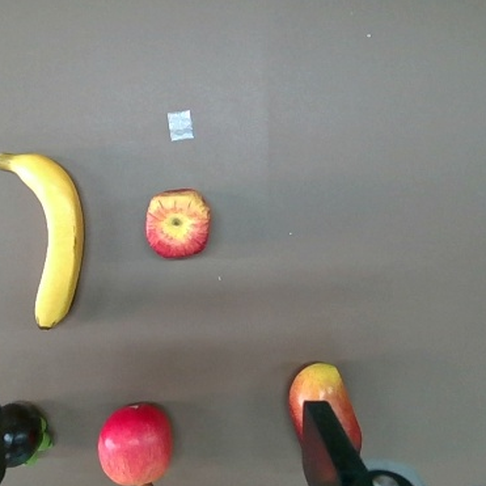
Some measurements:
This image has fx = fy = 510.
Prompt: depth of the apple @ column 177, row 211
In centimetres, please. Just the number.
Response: 48.5

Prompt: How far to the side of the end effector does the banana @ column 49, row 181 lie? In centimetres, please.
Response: 13.3 left

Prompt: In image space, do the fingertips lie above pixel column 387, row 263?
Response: no

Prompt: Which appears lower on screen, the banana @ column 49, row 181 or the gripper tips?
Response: the gripper tips

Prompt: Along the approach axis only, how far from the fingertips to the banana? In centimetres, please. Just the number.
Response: 36.3

